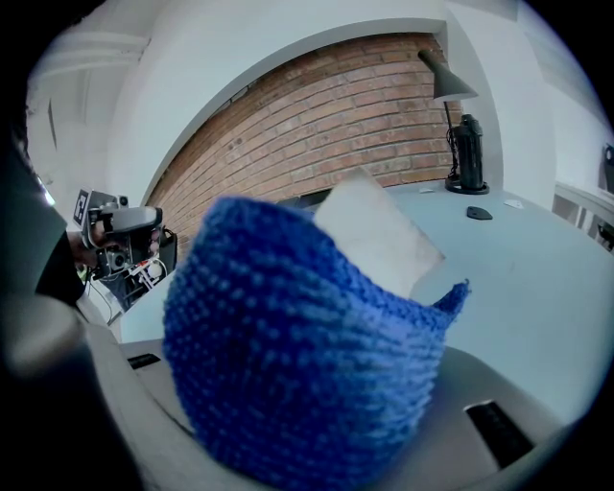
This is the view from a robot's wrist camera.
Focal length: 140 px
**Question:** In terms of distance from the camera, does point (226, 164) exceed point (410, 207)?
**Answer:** yes

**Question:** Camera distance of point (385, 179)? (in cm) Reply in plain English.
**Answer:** Somewhere near 54.9 cm.

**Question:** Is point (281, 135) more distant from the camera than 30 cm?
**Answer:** yes

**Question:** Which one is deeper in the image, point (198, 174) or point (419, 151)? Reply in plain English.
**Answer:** The farther one is point (198, 174).

